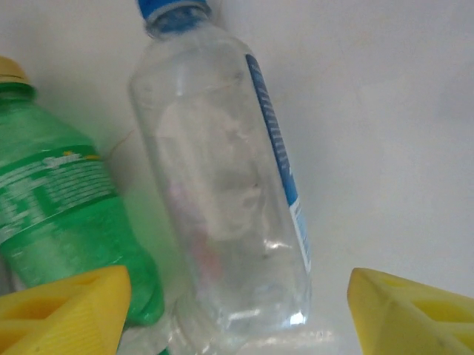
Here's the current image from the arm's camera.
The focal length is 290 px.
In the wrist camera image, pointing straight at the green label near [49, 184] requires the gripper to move up.
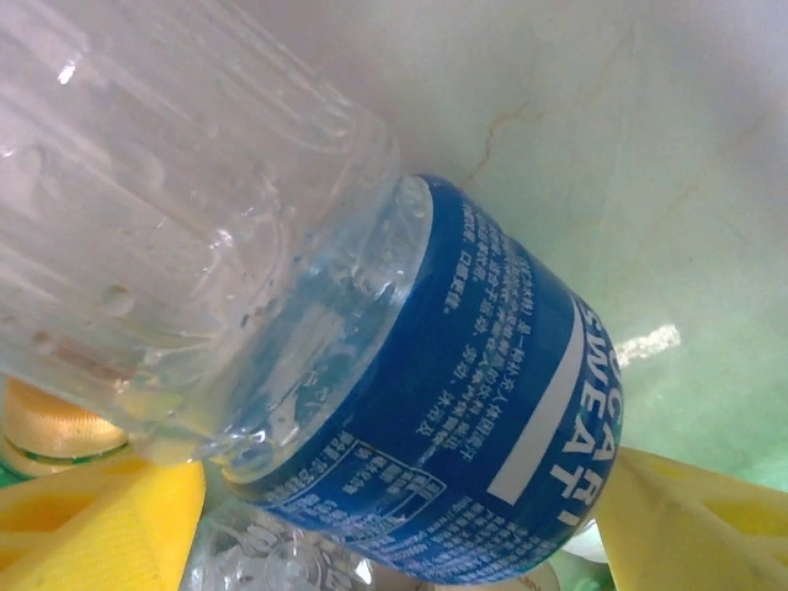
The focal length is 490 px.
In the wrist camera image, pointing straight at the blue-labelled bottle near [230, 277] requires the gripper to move up.
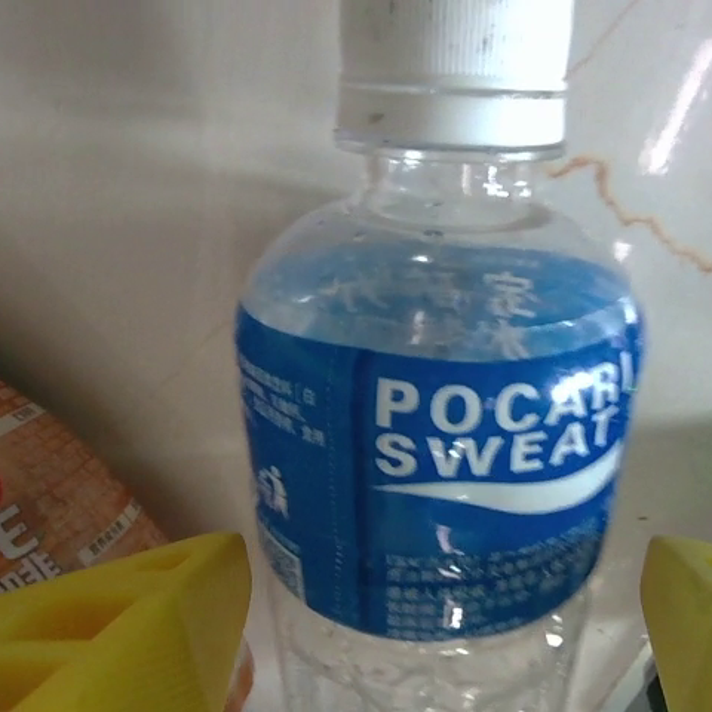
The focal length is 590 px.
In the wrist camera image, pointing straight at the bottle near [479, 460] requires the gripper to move up.
